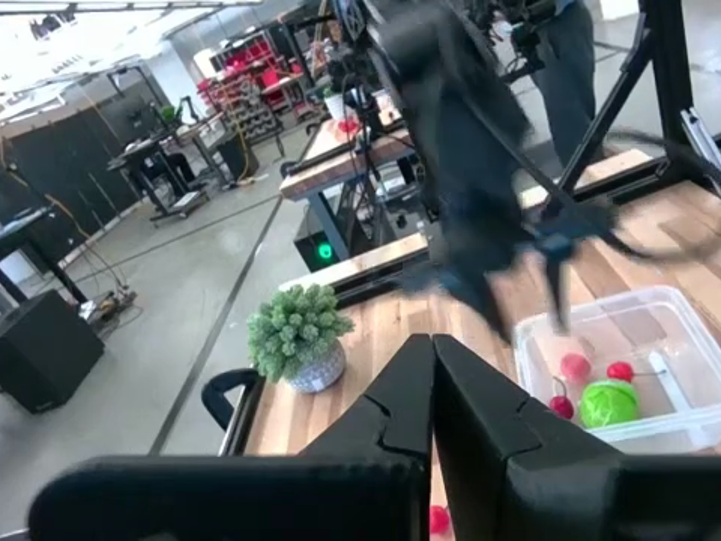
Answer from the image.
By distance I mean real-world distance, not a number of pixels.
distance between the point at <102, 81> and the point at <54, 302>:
2.65 m
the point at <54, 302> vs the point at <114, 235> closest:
The point at <54, 302>
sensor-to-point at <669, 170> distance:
0.71 m
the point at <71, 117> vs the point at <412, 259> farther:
The point at <71, 117>
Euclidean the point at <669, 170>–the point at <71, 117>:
5.08 m
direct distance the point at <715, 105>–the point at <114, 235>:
5.09 m
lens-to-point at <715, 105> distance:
2.37 m
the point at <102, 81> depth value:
4.70 m
